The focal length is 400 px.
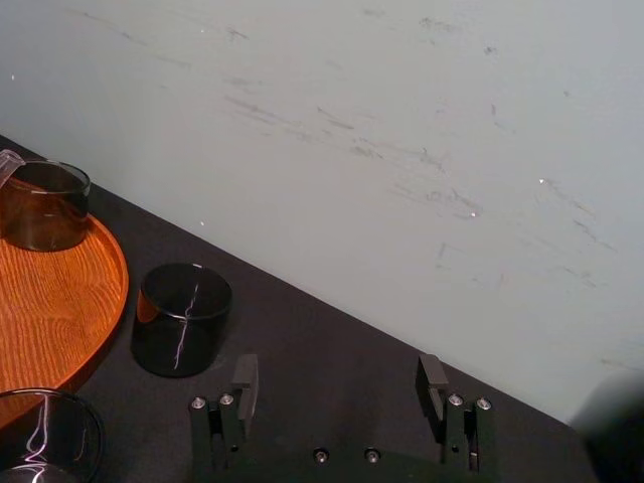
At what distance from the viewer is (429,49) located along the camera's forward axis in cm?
34.4

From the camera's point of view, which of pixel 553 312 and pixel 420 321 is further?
pixel 420 321

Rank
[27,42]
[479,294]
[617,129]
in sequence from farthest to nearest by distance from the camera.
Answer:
[27,42]
[479,294]
[617,129]

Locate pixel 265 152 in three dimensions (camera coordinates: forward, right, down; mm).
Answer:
(423, -63, -102)

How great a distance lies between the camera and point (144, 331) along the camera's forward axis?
0.277 m

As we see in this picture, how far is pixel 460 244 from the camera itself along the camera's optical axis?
1.303 ft

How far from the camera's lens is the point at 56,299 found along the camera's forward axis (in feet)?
1.003

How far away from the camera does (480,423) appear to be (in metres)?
0.143

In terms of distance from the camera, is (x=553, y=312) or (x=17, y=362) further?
(x=553, y=312)

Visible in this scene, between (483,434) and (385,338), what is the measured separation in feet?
0.959

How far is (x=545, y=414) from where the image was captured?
422 mm

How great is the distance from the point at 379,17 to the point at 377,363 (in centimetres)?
31.9

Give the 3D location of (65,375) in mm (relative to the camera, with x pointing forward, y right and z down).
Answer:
(243, -160, 79)

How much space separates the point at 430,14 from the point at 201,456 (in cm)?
36.0

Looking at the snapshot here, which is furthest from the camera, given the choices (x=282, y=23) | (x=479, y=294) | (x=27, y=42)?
(x=27, y=42)

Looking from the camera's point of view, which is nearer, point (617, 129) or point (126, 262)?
point (617, 129)

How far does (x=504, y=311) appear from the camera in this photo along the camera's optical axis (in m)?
0.407

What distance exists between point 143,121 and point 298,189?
0.656 ft

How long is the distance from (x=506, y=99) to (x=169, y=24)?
338mm

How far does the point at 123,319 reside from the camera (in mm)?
317

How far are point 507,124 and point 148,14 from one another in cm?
37.3

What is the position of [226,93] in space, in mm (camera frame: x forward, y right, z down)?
(412, -102, -161)

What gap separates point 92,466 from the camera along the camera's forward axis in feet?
0.608
